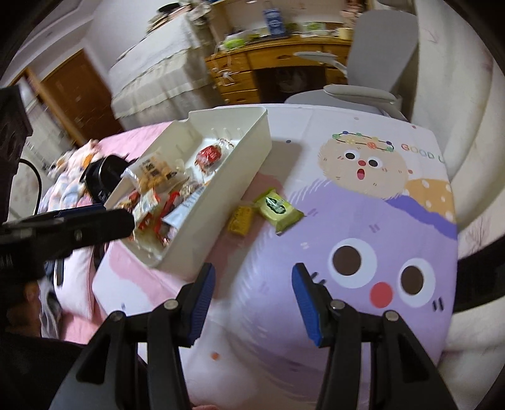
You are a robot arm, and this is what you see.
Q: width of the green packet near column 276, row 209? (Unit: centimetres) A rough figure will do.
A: Around 4 centimetres.
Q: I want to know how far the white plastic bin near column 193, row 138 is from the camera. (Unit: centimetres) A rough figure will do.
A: Around 46 centimetres.
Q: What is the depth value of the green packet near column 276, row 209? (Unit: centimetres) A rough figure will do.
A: Around 27 centimetres.
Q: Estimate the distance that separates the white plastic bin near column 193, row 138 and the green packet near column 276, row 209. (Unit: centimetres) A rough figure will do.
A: Around 33 centimetres.
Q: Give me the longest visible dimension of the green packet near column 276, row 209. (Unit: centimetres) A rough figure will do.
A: Around 6 centimetres.
